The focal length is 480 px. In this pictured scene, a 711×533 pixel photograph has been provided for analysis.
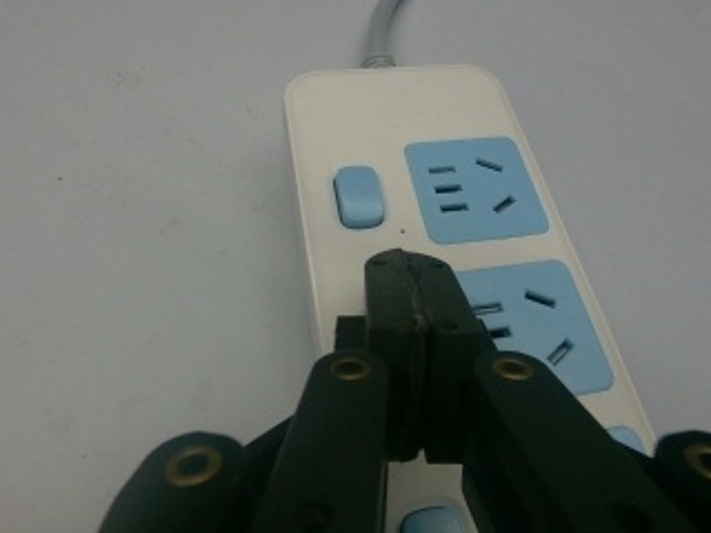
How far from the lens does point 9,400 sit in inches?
4.86

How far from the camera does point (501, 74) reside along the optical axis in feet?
0.656

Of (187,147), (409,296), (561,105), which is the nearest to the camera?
(409,296)

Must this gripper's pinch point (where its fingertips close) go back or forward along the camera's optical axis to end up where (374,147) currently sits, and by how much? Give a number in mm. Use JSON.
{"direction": "forward", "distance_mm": 24}

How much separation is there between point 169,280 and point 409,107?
0.088 meters

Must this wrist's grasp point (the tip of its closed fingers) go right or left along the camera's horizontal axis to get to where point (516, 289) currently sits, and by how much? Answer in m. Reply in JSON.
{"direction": "right", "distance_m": 0.029}

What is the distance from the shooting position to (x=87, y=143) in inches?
6.48

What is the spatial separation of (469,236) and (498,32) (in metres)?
0.136

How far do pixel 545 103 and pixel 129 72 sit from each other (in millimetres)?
163

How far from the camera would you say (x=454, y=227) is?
125 mm

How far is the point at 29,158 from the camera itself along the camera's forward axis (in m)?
0.159

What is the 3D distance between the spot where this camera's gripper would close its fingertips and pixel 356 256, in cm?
1.5

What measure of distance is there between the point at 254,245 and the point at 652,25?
0.717 ft

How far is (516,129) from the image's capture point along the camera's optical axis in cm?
14.5

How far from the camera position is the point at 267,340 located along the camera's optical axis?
13.7 cm

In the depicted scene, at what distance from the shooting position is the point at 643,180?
0.587 ft

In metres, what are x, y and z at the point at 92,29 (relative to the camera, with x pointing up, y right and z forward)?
(0.094, -0.104, 0.191)

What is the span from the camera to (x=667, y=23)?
229 millimetres

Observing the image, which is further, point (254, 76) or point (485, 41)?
point (485, 41)

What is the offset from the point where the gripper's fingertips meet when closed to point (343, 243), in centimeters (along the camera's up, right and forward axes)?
(1.2, -1.3, 0.9)

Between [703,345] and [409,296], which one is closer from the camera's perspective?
[409,296]

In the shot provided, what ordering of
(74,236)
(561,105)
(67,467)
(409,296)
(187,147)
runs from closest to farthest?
(409,296)
(67,467)
(74,236)
(187,147)
(561,105)

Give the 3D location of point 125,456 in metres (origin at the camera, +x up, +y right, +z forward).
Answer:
(-0.047, -0.057, 0.120)

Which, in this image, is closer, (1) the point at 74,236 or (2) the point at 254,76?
(1) the point at 74,236

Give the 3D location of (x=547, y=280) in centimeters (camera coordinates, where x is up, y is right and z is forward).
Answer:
(-0.4, 4.8, 12.0)

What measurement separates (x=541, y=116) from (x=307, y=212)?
117mm

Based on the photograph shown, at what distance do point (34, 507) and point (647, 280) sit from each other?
185 mm
